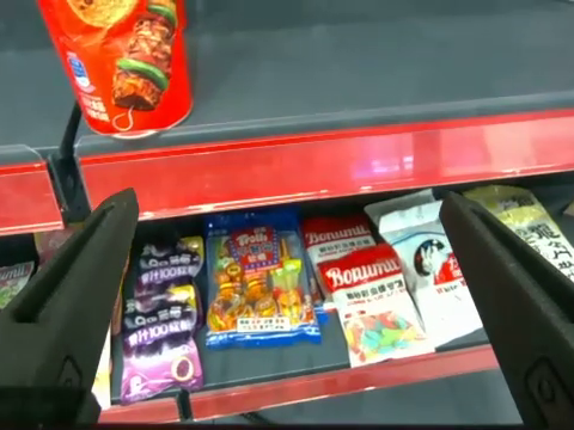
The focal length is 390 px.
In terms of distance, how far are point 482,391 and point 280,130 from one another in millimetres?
945

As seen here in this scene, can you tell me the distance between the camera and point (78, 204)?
0.22 m

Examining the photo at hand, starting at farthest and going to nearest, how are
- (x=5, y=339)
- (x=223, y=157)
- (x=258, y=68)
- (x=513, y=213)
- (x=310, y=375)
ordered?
(x=513, y=213)
(x=310, y=375)
(x=258, y=68)
(x=223, y=157)
(x=5, y=339)

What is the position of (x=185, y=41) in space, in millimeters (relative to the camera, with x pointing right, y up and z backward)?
(-77, 131, -291)

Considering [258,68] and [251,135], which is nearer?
[251,135]

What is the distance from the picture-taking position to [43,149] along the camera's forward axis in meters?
0.20

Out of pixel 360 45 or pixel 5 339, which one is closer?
pixel 5 339

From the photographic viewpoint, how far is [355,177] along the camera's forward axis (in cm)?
23.4

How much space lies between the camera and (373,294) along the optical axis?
57.9 cm

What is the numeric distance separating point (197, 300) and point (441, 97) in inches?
17.65

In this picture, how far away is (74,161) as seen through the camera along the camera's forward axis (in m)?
0.21

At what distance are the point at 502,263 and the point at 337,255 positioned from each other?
1.752ft

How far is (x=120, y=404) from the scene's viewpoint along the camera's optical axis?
0.49 m

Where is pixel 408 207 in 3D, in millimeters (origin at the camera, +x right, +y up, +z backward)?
(198, 12, -663)

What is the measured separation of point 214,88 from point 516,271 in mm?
202

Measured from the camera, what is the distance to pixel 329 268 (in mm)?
602

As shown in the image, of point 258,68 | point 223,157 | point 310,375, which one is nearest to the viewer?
point 223,157

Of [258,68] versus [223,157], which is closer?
[223,157]

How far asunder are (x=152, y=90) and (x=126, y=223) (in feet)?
0.36

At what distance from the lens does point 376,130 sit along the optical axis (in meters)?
0.23

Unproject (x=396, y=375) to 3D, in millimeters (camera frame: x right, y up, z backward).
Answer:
(152, -227, -559)

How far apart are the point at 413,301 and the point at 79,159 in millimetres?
527

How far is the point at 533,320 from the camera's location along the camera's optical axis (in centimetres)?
8.6
